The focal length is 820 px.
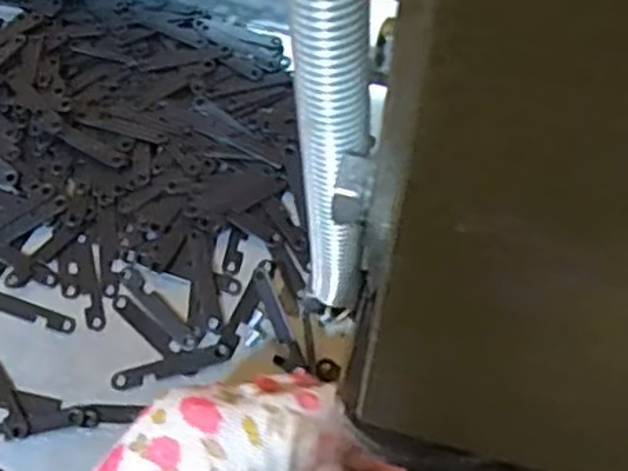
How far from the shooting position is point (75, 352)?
363 mm

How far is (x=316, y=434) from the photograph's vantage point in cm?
25.3

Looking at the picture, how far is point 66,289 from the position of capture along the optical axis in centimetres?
37.6

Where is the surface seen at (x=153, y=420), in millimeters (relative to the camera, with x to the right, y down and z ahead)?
(-50, 56, 255)

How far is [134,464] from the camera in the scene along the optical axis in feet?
0.811

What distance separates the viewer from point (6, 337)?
36.5 cm

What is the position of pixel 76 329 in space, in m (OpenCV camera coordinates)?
(-0.109, 0.042, 0.369)

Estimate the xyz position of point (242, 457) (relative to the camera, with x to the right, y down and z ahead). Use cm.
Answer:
(-2.2, 6.4, 24.4)

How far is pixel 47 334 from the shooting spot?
36.6 cm

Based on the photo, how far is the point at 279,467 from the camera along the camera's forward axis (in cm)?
24.8

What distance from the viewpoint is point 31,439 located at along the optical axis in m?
0.342

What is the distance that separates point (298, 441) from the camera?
25.0cm
